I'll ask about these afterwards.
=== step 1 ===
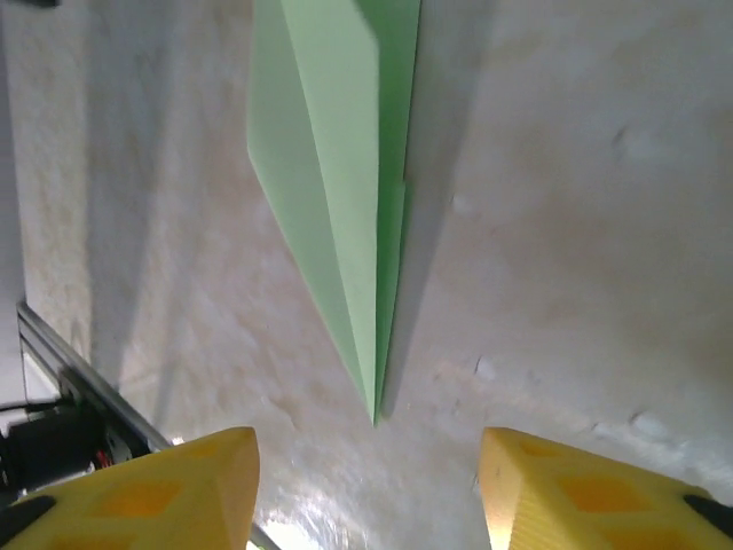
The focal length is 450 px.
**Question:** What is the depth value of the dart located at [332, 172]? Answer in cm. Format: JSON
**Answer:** {"result_cm": 18.5}

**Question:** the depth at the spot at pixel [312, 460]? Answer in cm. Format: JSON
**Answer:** {"result_cm": 21.6}

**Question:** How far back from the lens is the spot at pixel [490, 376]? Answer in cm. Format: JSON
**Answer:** {"result_cm": 14.8}

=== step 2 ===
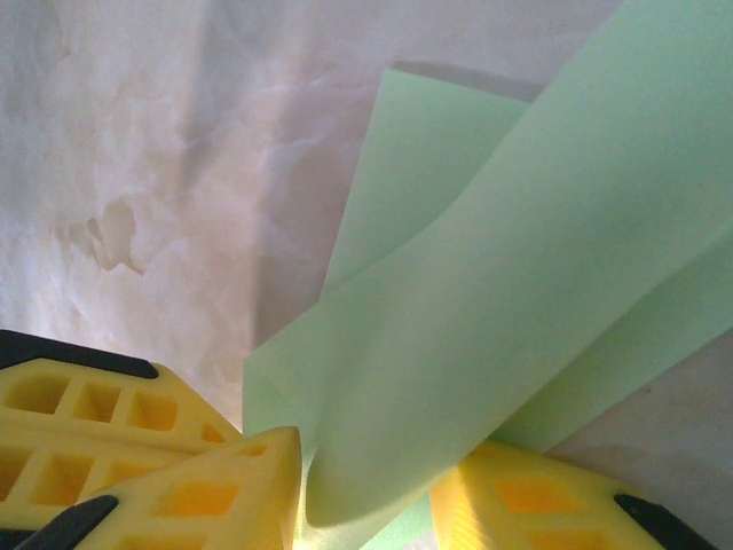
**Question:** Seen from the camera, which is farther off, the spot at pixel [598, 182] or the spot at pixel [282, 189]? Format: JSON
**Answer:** {"result": "spot at pixel [282, 189]"}

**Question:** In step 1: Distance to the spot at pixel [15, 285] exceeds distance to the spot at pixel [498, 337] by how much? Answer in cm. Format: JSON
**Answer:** {"result_cm": 47.0}

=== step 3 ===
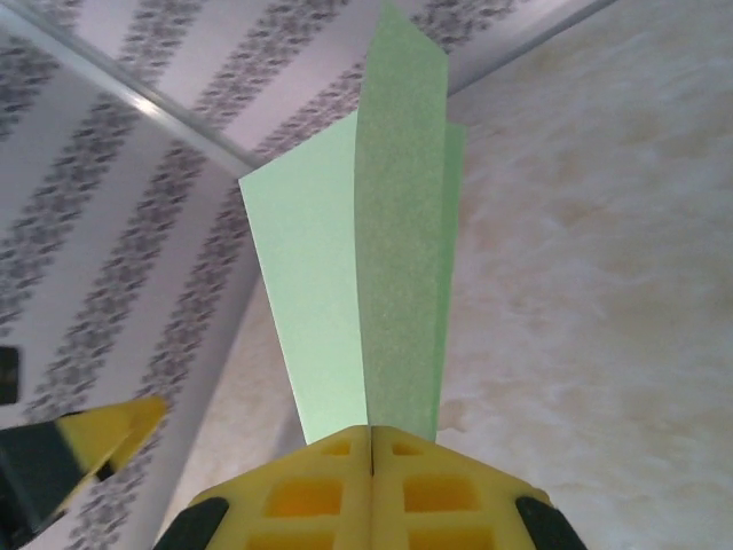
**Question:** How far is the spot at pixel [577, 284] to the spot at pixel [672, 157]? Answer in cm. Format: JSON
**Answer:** {"result_cm": 11.4}

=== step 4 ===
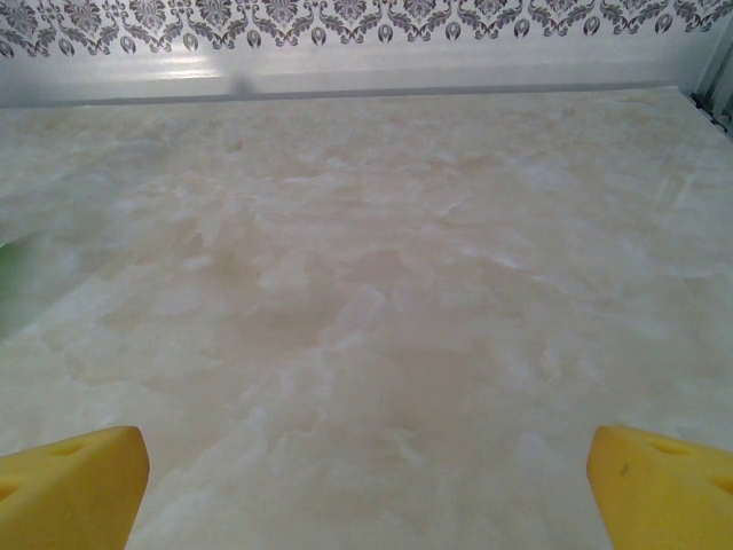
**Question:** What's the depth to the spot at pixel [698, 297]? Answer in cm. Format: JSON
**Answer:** {"result_cm": 22.5}

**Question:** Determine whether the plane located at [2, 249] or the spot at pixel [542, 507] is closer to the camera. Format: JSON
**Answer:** {"result": "spot at pixel [542, 507]"}

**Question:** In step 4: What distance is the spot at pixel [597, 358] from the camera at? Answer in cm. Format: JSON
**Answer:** {"result_cm": 20.4}

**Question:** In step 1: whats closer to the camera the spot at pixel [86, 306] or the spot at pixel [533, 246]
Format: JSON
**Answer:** {"result": "spot at pixel [533, 246]"}

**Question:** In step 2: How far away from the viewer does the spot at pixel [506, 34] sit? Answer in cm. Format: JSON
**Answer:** {"result_cm": 7.5}

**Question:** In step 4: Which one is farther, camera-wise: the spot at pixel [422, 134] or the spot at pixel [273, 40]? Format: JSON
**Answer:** {"result": "spot at pixel [273, 40]"}

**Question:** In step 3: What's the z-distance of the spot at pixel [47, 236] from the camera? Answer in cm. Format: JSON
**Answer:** {"result_cm": 70.0}

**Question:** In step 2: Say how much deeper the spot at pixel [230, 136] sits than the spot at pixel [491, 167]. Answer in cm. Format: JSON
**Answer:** {"result_cm": 4.4}

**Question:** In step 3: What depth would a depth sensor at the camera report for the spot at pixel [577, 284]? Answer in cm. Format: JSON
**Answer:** {"result_cm": 33.9}

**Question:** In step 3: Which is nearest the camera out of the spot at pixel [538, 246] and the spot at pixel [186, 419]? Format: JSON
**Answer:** {"result": "spot at pixel [538, 246]"}

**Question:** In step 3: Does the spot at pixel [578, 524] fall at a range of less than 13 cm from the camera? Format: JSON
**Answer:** {"result": false}

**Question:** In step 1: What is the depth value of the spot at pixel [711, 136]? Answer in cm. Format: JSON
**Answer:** {"result_cm": 10.3}

